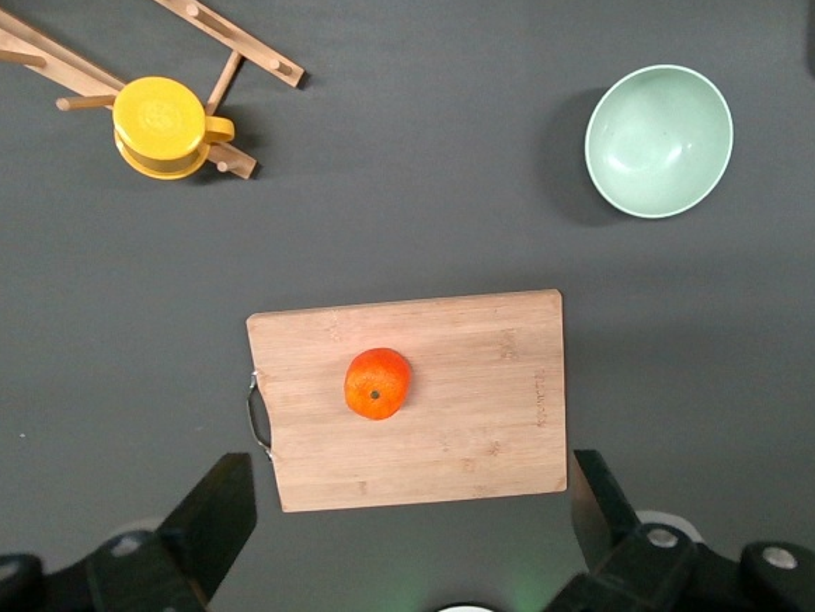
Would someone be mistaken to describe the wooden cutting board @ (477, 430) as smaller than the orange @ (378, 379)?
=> yes
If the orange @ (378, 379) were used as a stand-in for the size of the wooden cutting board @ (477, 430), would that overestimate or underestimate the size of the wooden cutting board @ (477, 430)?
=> underestimate
